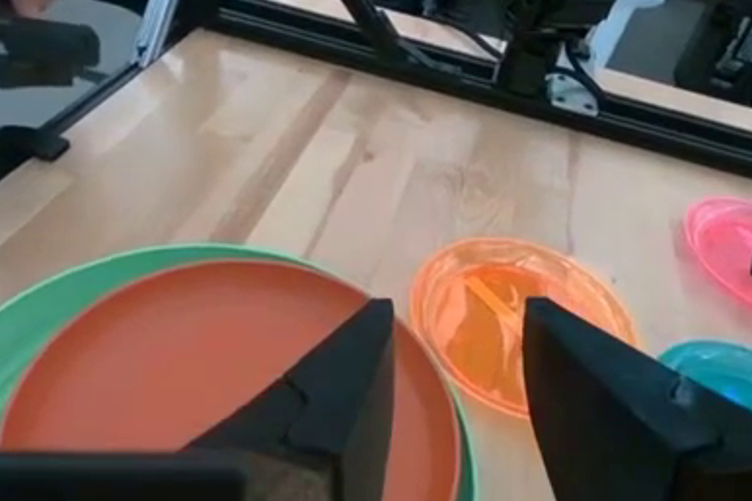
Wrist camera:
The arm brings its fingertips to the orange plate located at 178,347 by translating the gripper 12 cm left, 12 cm down and 18 cm forward.
